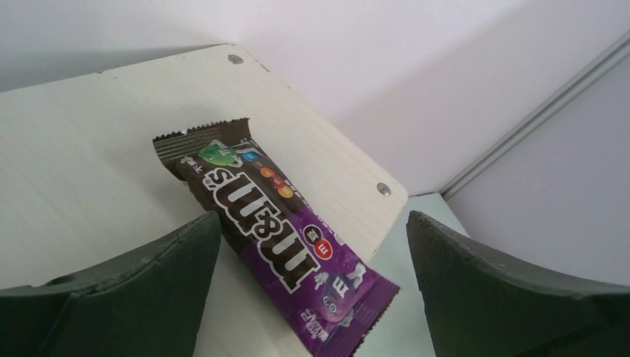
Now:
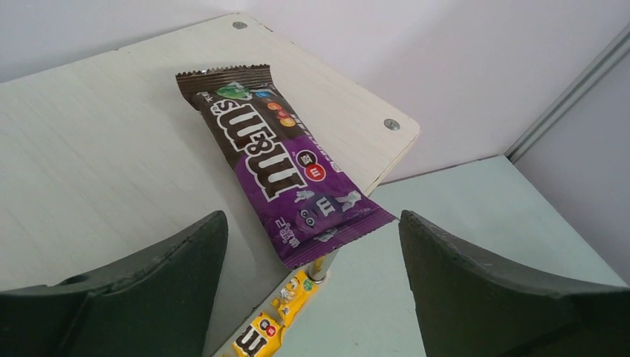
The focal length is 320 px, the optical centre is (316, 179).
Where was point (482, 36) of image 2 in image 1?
[444, 93]
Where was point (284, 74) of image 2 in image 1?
[285, 126]
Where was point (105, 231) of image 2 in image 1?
hidden
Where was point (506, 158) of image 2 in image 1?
[440, 195]
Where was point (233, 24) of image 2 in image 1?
[229, 57]
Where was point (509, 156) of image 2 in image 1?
[443, 194]
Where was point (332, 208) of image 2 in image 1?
[346, 287]
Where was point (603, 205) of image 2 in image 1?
[514, 245]
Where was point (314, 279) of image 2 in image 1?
hidden
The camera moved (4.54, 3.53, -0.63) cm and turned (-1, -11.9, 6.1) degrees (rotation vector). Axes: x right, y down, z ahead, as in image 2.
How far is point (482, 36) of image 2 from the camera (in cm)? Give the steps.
Same point in image 1: (444, 93)
Lens distortion: small
Corrected for the turn = (444, 93) rotated by (1, 11.9, -6.1) degrees = (518, 58)
Shift in x = 518 - 482 = 36 px
Pixels from centre = 518 - 316 = 202 px
Depth = (focal length * move right - pixels from centre * move ahead) / shift = (320 * 4.54 - 202 * (-0.63)) / 36 = (1452.8 - (-127.26)) / 36 = 1580.06 / 36 = 43.9 cm
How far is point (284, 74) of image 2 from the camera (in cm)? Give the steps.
Same point in image 1: (285, 126)
Lens distortion: small
Corrected for the turn = (285, 126) rotated by (1, 11.9, -6.1) degrees = (346, 120)
Shift in x = 346 - 284 = 62 px
Pixels from centre = 346 - 316 = 30 px
Depth = (focal length * move right - pixels from centre * move ahead) / shift = (320 * 4.54 - 30 * (-0.63)) / 62 = (1452.8 - (-18.9)) / 62 = 1471.7 / 62 = 23.7 cm
